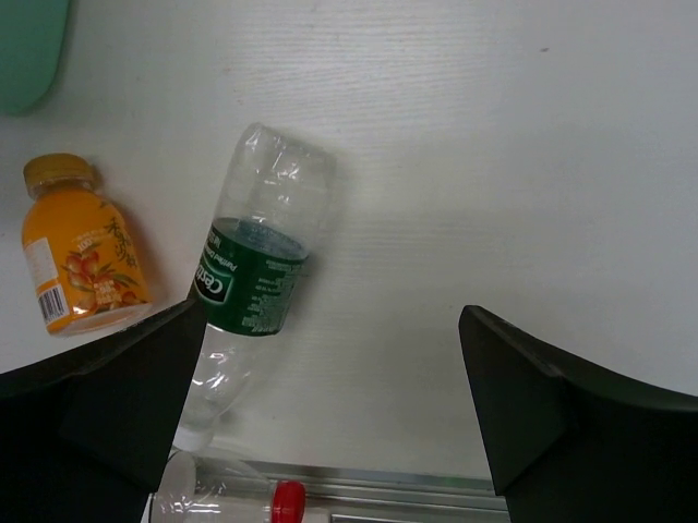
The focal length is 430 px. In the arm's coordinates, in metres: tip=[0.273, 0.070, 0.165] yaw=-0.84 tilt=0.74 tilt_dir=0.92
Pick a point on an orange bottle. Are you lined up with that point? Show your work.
Orange bottle: at (91, 286)
Spot straight below the gripper: (376, 258)
Offset right in the picture ≈ -0.168 m
Offset up in the picture ≈ -0.013 m
Picture right, in the arm's axes = (cos(yaw), sin(yaw)) = (cos(-0.84), sin(-0.84)) = (0.667, -0.745)
Picture up, in the arm's axes = (-sin(yaw), cos(yaw)) = (0.745, 0.667)
Move = offset right × picture right + offset up × picture up = -0.168 × (0.667, -0.745) + (-0.013) × (0.745, 0.667) = (-0.122, 0.116) m
Target = tip + move = (0.273, 0.070) + (-0.122, 0.116) = (0.151, 0.186) m
Length of the move = √((-0.122)² + 0.116²) = 0.168 m
Lined up (within 0.02 m)? 0.168 ≥ 0.02, so no
